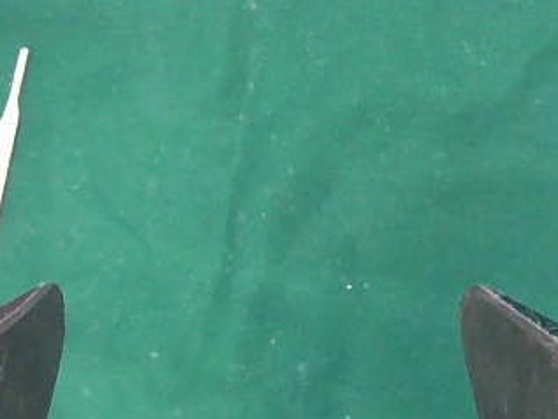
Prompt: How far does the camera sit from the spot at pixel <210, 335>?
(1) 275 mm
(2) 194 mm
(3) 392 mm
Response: 1

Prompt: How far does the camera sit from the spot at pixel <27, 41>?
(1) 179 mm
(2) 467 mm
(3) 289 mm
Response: 3

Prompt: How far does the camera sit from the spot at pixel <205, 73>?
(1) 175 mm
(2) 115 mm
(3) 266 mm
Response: 3

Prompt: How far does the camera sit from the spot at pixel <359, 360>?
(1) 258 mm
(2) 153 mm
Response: 1

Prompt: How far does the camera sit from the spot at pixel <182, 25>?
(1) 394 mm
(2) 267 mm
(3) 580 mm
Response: 2

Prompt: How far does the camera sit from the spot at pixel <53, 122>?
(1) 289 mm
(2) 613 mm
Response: 1

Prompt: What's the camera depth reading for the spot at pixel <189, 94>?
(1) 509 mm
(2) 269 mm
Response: 2

